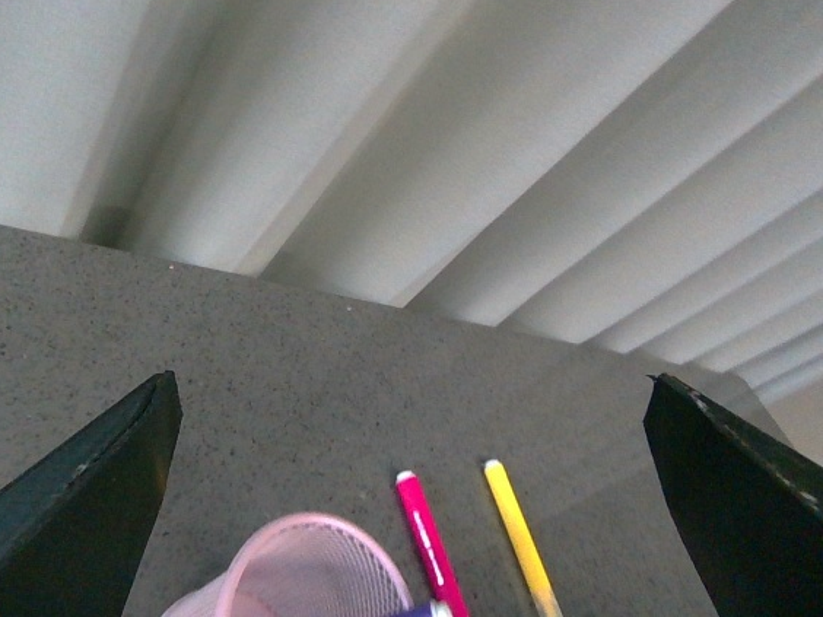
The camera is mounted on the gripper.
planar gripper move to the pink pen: Right by 46 mm, then down by 281 mm
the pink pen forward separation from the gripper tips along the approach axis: 144 mm
